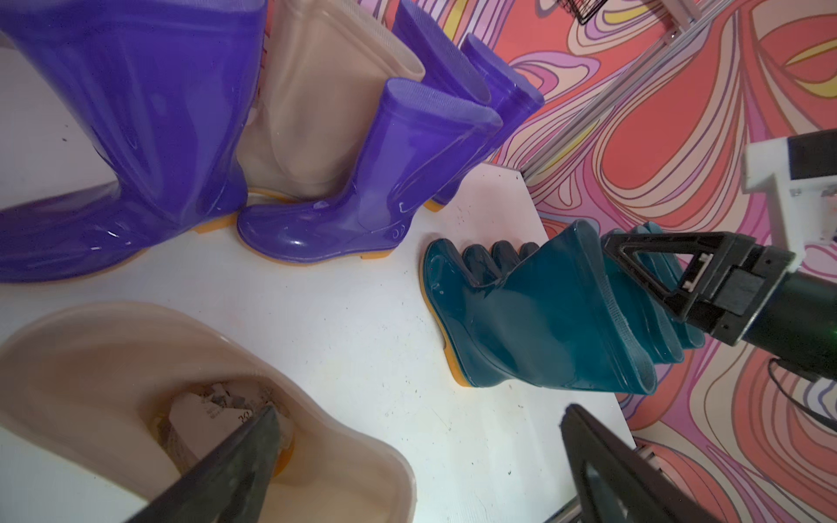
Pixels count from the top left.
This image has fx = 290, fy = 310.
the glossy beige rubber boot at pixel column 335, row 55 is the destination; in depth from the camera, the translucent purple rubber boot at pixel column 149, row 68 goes farther
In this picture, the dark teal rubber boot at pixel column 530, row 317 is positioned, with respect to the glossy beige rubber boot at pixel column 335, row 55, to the right.
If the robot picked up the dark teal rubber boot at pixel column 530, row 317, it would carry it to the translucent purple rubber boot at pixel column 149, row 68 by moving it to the left in the frame.
